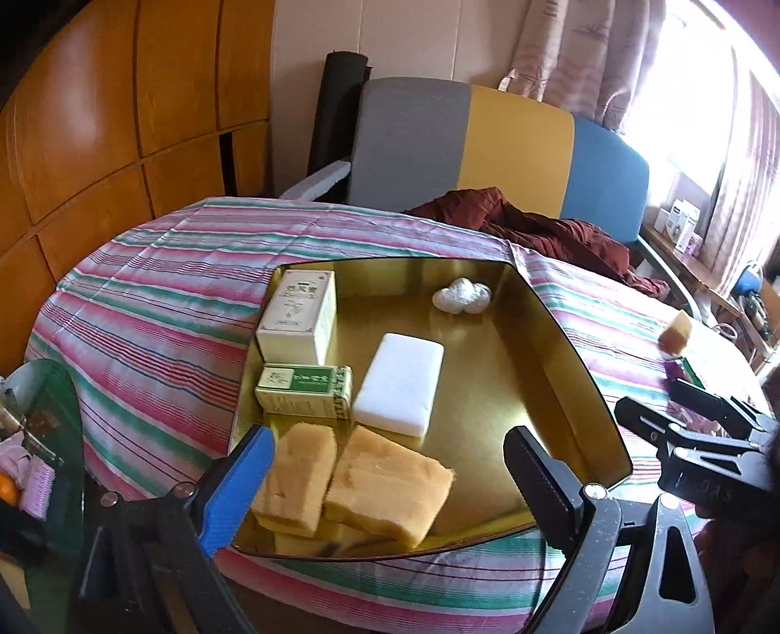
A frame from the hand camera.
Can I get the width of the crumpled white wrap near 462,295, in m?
I'd estimate 0.038 m.
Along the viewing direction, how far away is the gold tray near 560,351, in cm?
25.0 cm or so.
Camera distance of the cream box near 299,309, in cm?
24.6 cm from the camera.
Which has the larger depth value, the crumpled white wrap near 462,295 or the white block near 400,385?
The crumpled white wrap lies farther out.
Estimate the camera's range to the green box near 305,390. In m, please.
0.209 m, roughly.
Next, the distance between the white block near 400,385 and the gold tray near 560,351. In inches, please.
I'd say 6.1 in.
